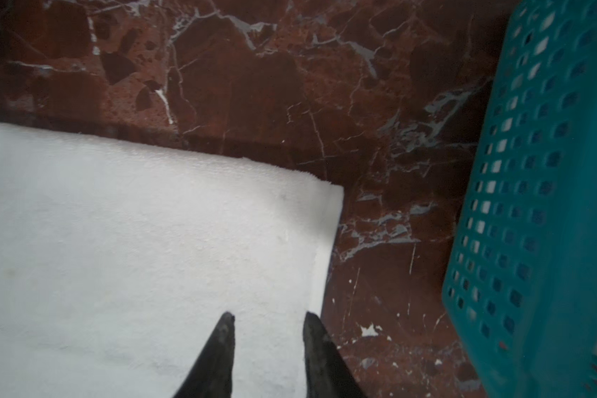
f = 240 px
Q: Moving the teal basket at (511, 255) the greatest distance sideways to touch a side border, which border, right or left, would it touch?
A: left
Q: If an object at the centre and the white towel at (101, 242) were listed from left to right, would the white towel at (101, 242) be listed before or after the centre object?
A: before
